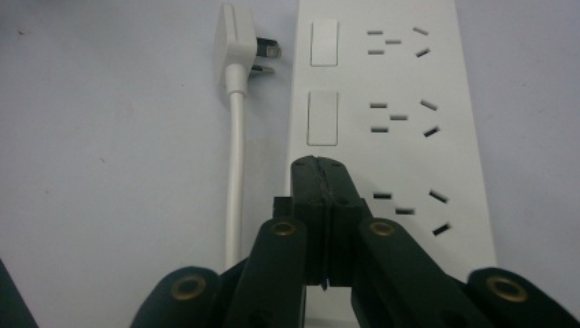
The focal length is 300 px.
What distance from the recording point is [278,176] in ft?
0.519

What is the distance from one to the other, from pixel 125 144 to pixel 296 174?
0.432 ft

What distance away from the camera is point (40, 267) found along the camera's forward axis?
6.13 inches

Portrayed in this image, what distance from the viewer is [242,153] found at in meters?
0.139

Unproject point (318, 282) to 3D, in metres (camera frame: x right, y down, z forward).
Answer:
(0.007, 0.031, 0.078)

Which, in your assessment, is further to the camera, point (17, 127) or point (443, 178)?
point (17, 127)

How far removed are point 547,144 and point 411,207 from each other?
89mm

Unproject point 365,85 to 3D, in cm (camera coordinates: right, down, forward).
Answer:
(3.7, -3.8, 14.4)

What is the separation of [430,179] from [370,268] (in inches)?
3.03

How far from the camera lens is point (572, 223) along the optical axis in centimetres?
13.6

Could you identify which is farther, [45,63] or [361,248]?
[45,63]

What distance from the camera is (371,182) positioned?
0.128m

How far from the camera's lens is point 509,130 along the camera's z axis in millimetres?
154

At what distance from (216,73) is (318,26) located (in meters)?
0.061

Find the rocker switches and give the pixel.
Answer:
(323,118)

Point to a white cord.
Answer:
(234, 170)

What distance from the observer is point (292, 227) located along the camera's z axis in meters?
0.072

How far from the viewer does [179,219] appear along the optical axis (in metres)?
0.156
